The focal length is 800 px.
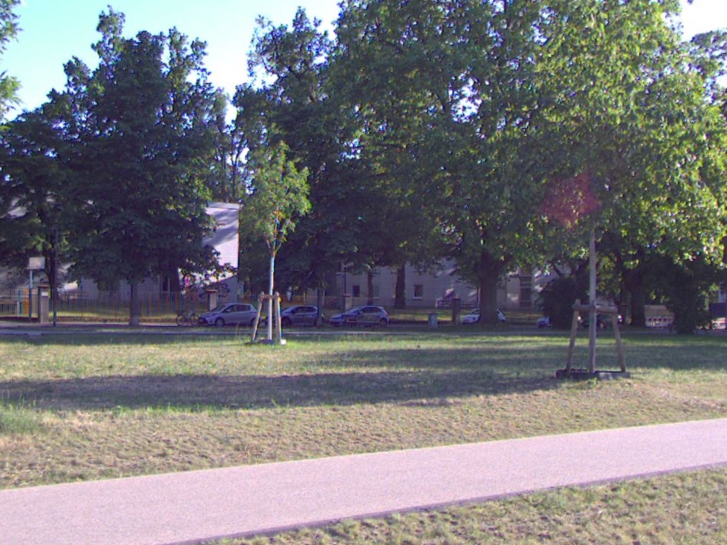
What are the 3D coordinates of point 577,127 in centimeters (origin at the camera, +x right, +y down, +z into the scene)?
(327, -217, 1352)

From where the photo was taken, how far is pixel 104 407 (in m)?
8.23

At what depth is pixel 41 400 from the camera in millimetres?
8656

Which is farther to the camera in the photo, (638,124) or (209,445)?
(638,124)

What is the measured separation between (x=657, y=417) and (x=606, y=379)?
2575mm

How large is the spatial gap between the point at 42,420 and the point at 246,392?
376 centimetres

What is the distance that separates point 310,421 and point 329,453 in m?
1.28

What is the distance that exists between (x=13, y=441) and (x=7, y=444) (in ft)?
0.17

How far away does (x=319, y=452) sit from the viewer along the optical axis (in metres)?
7.05

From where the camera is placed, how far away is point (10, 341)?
19.0 m

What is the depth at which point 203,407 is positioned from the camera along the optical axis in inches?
340

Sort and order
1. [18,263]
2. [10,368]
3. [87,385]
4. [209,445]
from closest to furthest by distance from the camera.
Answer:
[209,445]
[87,385]
[10,368]
[18,263]

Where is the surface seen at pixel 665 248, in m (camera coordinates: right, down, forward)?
(13.12, -0.95, 38.65)

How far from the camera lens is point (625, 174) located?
14.2 meters

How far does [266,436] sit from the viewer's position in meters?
7.52

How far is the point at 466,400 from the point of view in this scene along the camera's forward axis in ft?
34.1

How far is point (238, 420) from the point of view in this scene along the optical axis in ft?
26.5

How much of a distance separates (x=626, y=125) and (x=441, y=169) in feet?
70.2

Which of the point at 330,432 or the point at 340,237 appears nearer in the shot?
the point at 330,432

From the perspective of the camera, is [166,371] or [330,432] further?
[166,371]

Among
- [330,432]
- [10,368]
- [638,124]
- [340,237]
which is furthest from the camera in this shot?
[340,237]

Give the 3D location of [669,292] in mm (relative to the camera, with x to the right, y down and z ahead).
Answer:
(15123, 1082, 43784)

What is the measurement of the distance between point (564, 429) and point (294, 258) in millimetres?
25957
